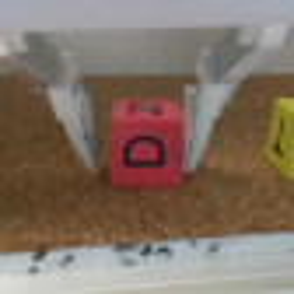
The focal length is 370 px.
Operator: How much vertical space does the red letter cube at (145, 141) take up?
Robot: 0.036 metres
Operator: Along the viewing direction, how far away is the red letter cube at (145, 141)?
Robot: 0.170 metres
